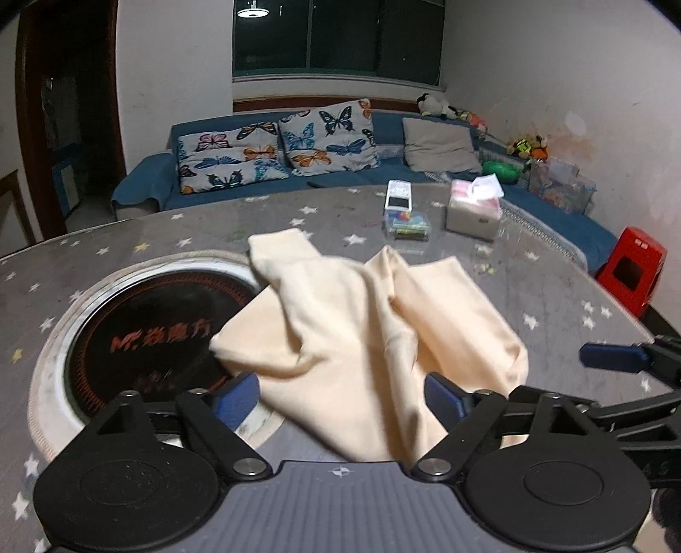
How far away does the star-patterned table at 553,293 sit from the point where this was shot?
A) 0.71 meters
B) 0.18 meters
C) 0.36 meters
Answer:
C)
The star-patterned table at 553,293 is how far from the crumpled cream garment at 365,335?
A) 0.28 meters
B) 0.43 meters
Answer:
A)
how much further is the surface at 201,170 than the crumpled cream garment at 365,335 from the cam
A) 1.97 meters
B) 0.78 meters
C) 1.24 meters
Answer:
C)
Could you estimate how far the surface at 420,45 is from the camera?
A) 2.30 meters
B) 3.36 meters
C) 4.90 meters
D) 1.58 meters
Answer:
A)
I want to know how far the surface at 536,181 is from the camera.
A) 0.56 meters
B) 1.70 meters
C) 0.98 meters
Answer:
B)
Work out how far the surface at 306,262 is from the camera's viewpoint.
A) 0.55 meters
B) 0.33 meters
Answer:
B)
